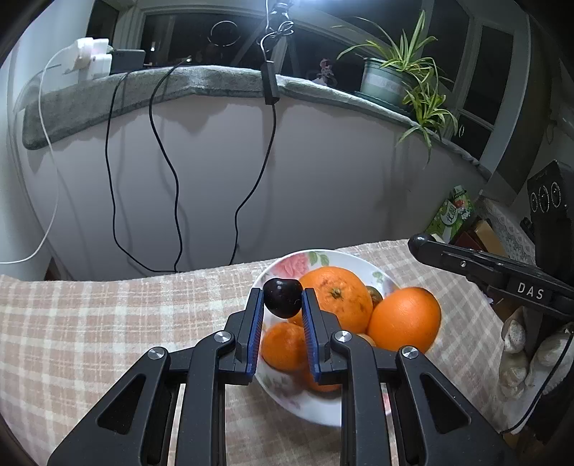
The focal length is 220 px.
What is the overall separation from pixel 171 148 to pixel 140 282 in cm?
20.4

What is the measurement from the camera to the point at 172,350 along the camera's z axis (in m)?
0.154

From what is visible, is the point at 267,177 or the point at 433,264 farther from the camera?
the point at 267,177

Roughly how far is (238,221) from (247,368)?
0.375m

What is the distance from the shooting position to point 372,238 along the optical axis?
64.7cm

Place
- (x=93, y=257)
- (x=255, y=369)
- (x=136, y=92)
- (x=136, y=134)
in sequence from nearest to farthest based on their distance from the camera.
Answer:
1. (x=255, y=369)
2. (x=136, y=92)
3. (x=136, y=134)
4. (x=93, y=257)

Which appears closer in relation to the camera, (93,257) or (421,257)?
(421,257)

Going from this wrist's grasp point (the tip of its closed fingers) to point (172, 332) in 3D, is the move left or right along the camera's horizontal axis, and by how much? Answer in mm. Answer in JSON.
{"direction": "left", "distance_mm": 98}

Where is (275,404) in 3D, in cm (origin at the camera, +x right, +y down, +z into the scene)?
(-0.6, 13.4, 14.1)

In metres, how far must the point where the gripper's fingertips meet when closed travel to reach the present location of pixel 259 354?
0.056

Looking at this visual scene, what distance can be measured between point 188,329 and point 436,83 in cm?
64.2

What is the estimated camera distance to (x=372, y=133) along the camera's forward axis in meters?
0.382

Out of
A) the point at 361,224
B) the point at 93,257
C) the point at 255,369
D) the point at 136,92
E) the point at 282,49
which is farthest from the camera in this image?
the point at 282,49

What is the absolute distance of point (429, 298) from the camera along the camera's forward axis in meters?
0.149

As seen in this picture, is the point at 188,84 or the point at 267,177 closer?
the point at 188,84

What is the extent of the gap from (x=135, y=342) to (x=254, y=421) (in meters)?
0.121

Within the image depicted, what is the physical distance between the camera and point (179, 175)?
319mm

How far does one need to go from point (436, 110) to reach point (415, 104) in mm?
40

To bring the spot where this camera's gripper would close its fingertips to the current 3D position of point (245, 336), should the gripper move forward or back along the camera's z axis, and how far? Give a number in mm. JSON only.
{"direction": "back", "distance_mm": 49}

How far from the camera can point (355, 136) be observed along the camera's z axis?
37.6 centimetres

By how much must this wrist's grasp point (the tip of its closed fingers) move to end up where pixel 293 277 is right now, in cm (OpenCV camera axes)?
(1.1, 0.4, 8.5)

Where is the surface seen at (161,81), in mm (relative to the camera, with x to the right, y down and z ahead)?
(-152, -198, 193)

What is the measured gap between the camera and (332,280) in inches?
6.65

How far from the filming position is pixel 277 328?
140 millimetres

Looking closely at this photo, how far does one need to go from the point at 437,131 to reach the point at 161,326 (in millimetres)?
463

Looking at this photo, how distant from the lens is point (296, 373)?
0.152 m

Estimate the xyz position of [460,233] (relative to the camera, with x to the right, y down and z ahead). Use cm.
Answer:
(66.8, -1.8, 63.2)
